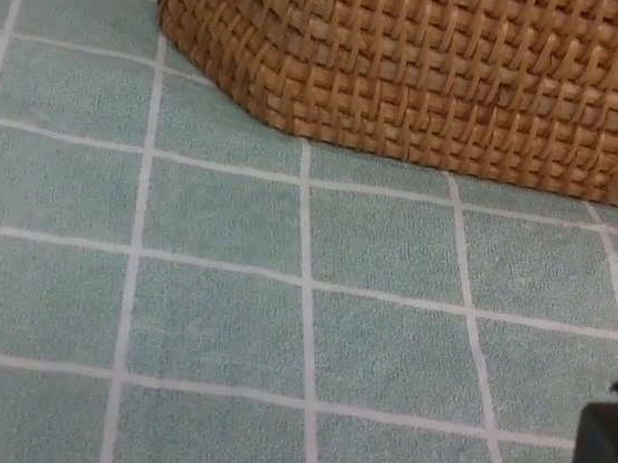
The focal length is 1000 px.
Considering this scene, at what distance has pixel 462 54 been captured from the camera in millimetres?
286

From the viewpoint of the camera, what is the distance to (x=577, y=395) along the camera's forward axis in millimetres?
286

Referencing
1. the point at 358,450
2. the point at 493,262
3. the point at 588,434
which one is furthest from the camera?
the point at 493,262

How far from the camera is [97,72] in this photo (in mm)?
324

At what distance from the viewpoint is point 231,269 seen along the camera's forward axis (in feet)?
0.92

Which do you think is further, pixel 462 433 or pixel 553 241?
pixel 553 241

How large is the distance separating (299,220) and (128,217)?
0.171ft

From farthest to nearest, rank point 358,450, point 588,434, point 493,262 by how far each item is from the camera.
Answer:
point 493,262 > point 358,450 > point 588,434

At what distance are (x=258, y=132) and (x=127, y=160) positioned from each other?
47 millimetres

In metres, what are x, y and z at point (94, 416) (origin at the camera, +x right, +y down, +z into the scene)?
(-0.051, 0.044, 0.234)

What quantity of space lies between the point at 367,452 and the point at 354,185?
0.324 ft

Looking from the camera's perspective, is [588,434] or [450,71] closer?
[588,434]

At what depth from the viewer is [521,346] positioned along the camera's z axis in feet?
0.96

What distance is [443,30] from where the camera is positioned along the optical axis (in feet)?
0.92

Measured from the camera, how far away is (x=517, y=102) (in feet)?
0.97

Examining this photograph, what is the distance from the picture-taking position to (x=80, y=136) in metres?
0.30

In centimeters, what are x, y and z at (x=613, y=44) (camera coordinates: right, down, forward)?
(8.4, -5.2, 28.1)

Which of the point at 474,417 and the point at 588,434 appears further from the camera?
the point at 474,417

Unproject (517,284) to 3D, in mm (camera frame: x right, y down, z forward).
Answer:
(64, 16, 311)

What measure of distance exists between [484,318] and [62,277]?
0.12 m

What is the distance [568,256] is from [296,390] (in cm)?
11.6

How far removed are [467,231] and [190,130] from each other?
0.09 meters

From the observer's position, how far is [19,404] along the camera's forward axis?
0.23 meters
